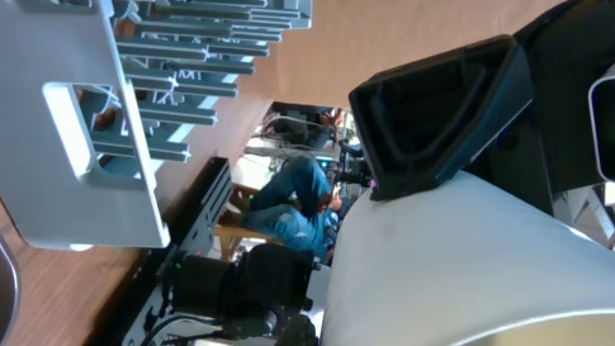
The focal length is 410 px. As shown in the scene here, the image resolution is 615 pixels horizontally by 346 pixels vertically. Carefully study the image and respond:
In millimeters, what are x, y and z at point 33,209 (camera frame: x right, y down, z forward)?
(-170, 23, 256)

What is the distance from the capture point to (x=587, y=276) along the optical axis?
59 millimetres

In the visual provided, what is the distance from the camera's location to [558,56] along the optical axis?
19.2 cm

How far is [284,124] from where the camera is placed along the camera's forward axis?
3141mm

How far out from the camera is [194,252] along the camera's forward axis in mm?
501

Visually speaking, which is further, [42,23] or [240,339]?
[240,339]

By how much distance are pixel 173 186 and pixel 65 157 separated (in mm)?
270

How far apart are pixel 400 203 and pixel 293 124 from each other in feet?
9.992

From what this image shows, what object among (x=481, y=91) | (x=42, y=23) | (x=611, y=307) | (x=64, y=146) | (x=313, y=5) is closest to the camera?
(x=611, y=307)

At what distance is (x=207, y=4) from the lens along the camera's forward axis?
0.402m

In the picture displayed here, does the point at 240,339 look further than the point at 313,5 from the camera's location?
No

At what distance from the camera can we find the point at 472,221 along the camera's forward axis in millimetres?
83

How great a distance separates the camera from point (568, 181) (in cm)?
17.0

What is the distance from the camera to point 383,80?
0.479ft

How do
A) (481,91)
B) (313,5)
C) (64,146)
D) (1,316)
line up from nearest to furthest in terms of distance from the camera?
(481,91)
(64,146)
(1,316)
(313,5)

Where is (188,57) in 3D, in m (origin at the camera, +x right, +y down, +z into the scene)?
(-0.087, -0.084, 0.307)

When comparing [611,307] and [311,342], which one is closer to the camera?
[611,307]

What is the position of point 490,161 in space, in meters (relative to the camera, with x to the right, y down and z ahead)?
(0.071, -0.004, 0.159)

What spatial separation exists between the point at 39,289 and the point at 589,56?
369 mm

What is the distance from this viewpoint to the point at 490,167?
0.528ft

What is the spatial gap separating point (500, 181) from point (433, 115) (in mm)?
44

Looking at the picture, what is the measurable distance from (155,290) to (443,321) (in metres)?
0.415

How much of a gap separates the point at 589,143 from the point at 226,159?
0.509 m
